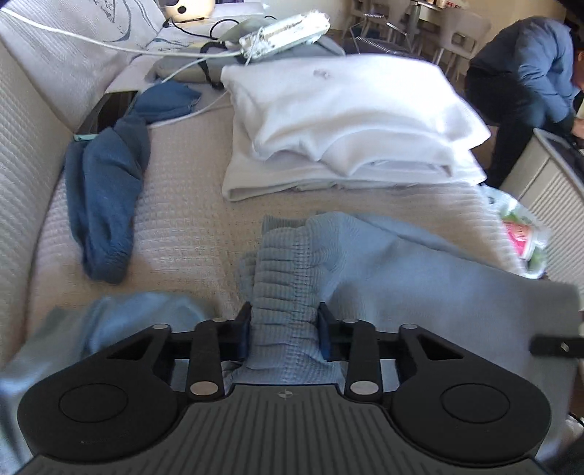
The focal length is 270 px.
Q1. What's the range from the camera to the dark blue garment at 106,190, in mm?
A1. 219 mm

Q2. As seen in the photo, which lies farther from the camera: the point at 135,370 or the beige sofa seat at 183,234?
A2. the beige sofa seat at 183,234

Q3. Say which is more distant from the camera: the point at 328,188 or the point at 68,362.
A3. the point at 328,188

